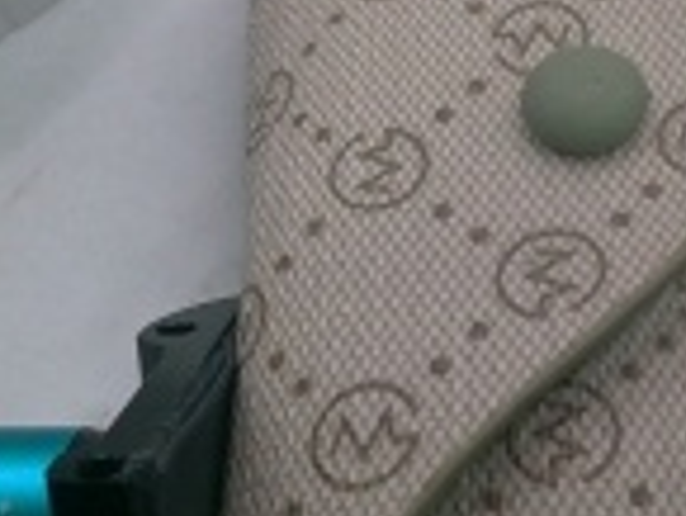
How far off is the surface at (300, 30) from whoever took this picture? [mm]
Approximately 97 millimetres

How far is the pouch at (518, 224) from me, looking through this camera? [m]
Approximately 0.08 metres

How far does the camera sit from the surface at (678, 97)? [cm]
Approximately 8 centimetres

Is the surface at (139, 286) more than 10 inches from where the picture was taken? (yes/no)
No

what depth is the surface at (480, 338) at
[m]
Approximately 0.08 metres

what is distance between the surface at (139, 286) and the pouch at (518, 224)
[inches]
Approximately 2 inches

